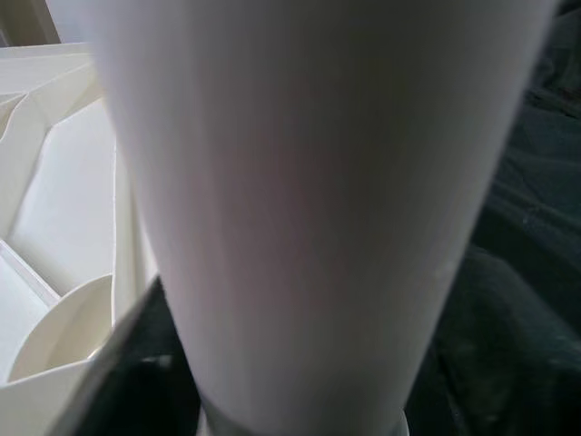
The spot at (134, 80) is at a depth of 49 millimeters.
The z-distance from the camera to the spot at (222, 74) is 44 millimeters.
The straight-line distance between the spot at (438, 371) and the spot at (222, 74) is 60 millimeters.
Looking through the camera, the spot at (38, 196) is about 231 millimeters away.
